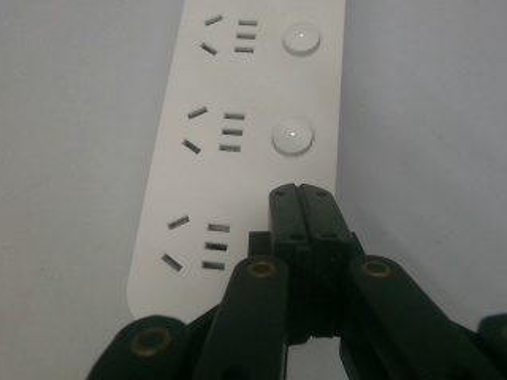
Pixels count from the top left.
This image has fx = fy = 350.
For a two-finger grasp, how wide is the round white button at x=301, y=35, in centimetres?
About 1.3 cm.
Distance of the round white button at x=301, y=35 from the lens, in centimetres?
About 12.9 cm.
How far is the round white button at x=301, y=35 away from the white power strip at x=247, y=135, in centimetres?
About 4.4 cm.
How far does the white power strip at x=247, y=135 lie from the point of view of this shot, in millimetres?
About 122 mm.
